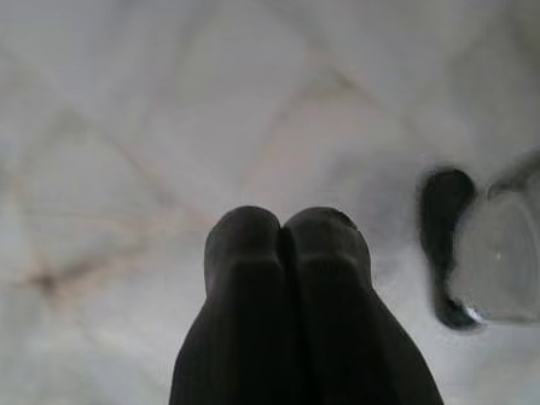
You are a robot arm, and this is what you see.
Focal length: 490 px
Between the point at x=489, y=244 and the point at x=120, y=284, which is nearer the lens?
The point at x=489, y=244.

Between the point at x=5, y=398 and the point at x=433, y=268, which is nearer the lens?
The point at x=433, y=268.

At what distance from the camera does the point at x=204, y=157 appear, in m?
Approx. 0.616 m.

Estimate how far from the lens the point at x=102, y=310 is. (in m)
Approx. 0.648 m.

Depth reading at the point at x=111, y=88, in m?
Approx. 0.621 m.

